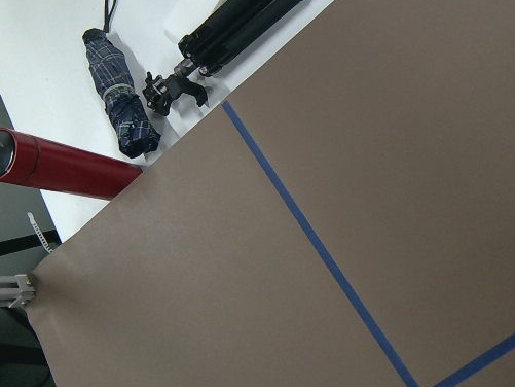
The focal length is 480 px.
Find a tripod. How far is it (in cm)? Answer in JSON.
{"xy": [234, 28], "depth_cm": 69.1}
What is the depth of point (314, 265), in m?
0.523
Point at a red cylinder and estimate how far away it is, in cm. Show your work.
Position in the image: (54, 167)
Edges: (53, 190), (65, 145)
Apparent size = √((65 - 53)² + (190 - 145)²) = 47 px
Actual size ≈ 6.0 cm
Depth = focal length · actual size / apparent size = 480 · 6.0 / 47 = 61.3 cm
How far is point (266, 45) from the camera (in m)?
0.709
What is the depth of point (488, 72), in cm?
48.4
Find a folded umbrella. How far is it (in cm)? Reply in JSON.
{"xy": [125, 100], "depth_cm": 73.6}
